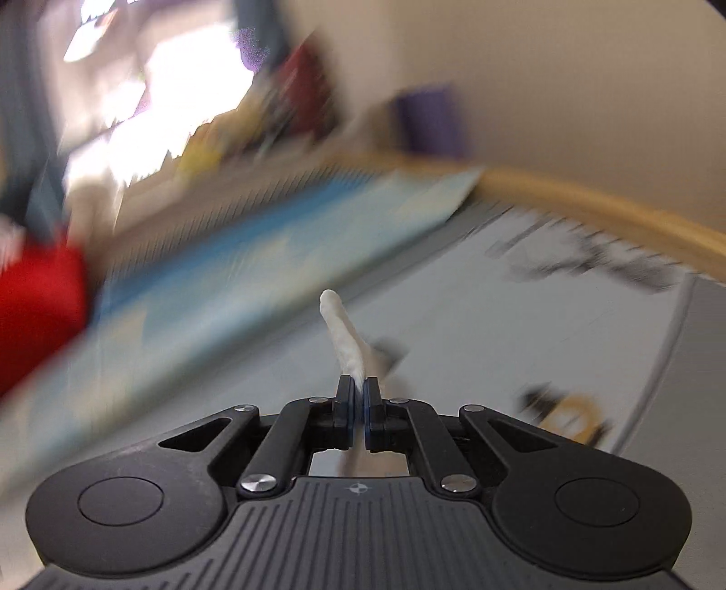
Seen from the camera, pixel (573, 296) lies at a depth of 12.8 in.
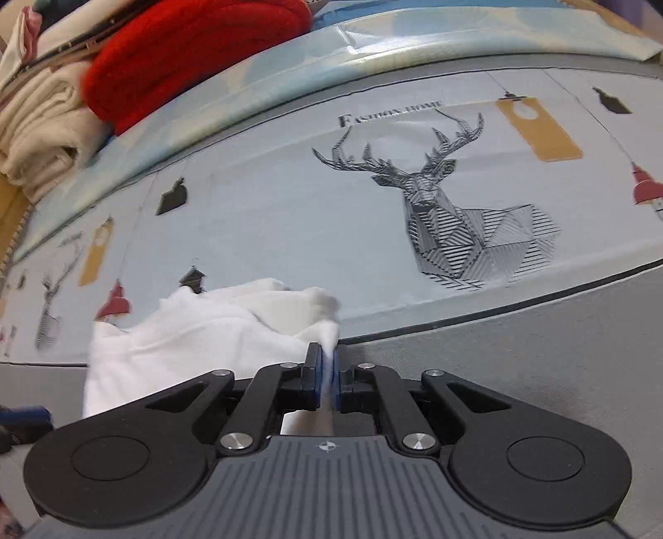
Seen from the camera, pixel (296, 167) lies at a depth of 12.7 in.
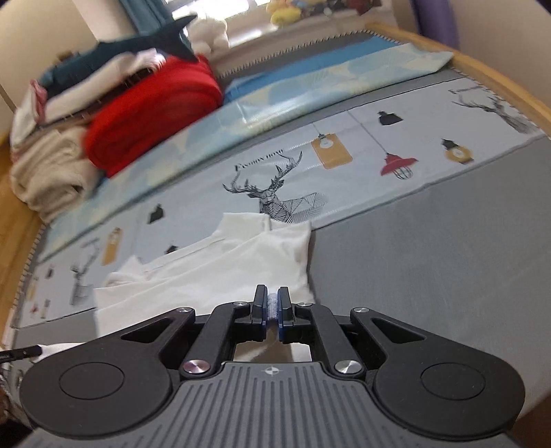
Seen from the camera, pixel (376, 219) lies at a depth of 15.2 in.
